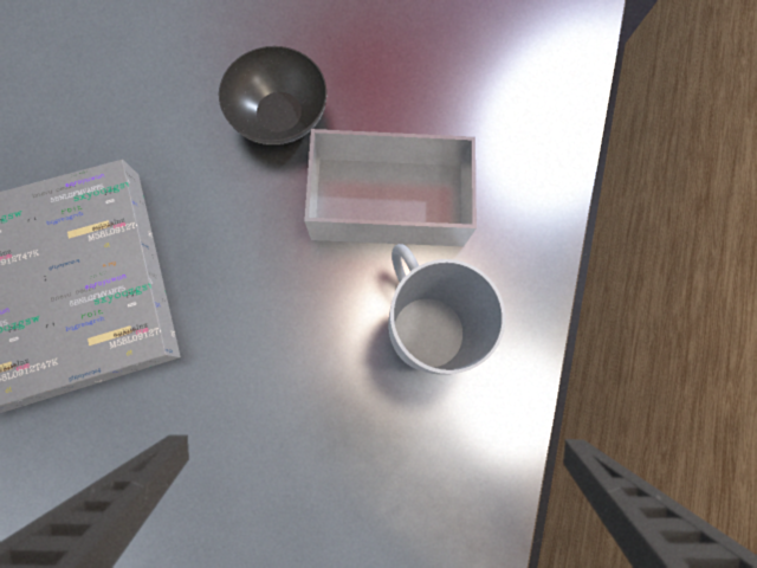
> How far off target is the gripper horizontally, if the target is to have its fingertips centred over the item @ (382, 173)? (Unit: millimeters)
231
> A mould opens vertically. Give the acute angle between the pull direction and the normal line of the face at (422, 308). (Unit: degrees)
0
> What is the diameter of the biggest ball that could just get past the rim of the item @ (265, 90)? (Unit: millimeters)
119
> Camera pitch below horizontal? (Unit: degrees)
77
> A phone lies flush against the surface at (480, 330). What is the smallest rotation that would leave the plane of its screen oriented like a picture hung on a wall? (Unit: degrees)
4
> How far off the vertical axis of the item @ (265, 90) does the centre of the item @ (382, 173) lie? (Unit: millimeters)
176
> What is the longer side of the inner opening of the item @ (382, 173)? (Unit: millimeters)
168
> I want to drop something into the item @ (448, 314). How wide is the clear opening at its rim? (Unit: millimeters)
91
